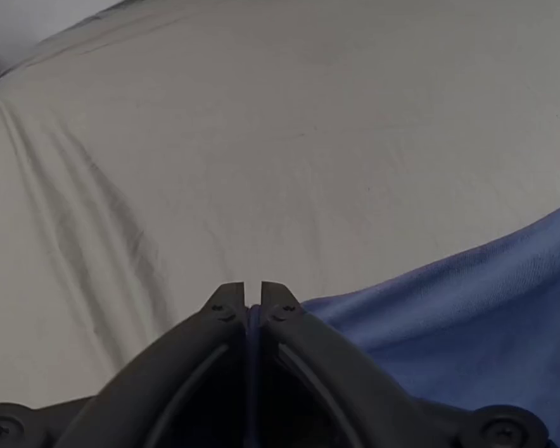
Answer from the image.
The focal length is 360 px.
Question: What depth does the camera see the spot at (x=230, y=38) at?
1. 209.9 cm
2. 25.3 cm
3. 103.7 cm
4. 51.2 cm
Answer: 4. 51.2 cm

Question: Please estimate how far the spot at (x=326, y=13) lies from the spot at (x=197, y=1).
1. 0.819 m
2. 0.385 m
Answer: 2. 0.385 m

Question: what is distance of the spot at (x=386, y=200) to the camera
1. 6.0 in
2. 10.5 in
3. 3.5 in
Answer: 2. 10.5 in

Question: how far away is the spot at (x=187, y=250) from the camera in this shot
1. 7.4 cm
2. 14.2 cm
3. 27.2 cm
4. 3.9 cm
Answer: 3. 27.2 cm

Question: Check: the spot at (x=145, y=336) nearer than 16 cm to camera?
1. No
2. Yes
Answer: 1. No

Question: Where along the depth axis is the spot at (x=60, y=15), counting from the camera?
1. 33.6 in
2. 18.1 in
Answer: 1. 33.6 in

